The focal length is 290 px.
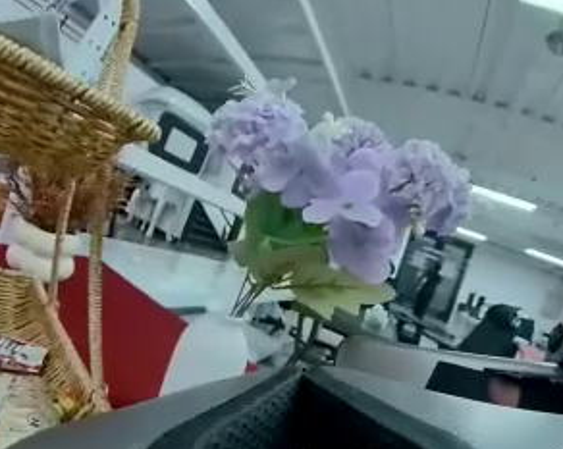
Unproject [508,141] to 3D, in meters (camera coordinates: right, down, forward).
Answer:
(2.541, -0.940, 2.698)

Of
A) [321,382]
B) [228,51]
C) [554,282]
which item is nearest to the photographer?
[321,382]

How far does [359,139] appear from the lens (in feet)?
0.522

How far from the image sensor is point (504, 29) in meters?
1.514

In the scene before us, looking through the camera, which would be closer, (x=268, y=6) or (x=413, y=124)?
(x=268, y=6)

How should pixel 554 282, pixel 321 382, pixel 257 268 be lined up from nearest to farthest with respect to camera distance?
1. pixel 321 382
2. pixel 257 268
3. pixel 554 282

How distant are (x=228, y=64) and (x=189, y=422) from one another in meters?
1.018

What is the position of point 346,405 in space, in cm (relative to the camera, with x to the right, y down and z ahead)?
(1.9, 5.5, 7.8)

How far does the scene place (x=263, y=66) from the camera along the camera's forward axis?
1.605 meters

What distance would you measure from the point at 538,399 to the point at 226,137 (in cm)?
17.6

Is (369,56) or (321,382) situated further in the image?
(369,56)

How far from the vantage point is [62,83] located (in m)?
0.086

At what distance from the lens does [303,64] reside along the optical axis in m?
1.428

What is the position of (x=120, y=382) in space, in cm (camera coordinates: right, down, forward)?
(-16.4, 16.0, 25.6)

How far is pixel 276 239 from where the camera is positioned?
0.161 metres

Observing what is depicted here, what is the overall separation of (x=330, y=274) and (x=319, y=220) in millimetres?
37

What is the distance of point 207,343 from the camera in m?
0.210

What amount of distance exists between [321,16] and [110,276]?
247.3cm

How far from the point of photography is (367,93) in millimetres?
3128

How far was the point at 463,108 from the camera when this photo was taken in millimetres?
2588

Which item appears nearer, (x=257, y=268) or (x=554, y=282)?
(x=257, y=268)

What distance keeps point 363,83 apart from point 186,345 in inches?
132.57

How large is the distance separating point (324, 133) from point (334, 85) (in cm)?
156.2
